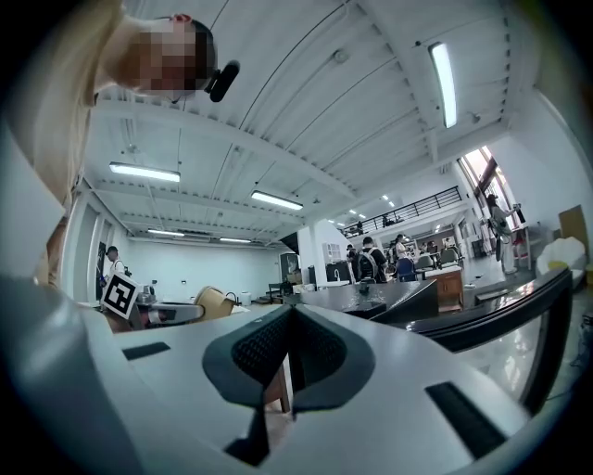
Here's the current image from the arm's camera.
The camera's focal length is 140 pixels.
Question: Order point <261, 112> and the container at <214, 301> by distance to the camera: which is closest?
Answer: container at <214, 301>

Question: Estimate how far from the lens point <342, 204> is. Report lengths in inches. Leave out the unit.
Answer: 139

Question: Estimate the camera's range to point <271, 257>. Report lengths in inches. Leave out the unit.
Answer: 228

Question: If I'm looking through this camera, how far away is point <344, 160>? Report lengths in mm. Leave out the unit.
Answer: 2322

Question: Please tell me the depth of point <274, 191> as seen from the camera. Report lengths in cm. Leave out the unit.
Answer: 308

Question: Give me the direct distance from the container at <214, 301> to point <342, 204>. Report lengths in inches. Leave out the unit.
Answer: 146

